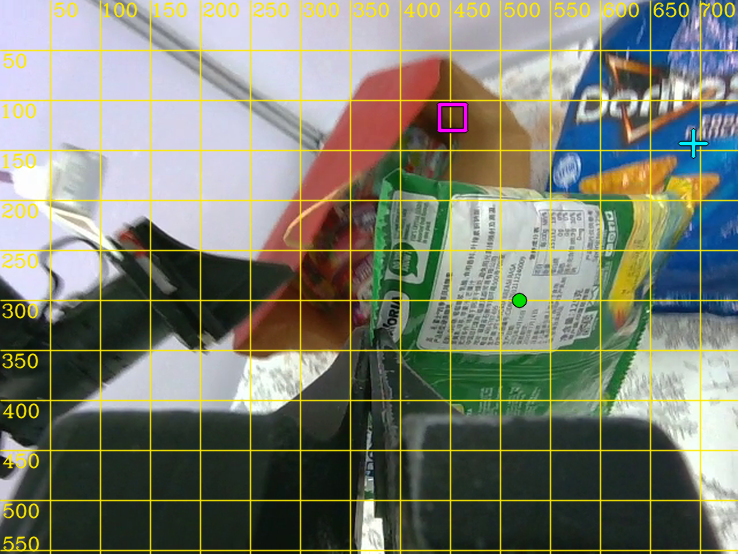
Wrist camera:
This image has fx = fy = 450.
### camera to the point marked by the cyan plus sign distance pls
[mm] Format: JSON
{"estimate_mm": 354}

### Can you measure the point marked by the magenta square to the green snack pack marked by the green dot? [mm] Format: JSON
{"estimate_mm": 397}

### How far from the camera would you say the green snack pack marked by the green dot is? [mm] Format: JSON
{"estimate_mm": 153}

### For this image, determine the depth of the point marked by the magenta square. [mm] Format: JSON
{"estimate_mm": 500}

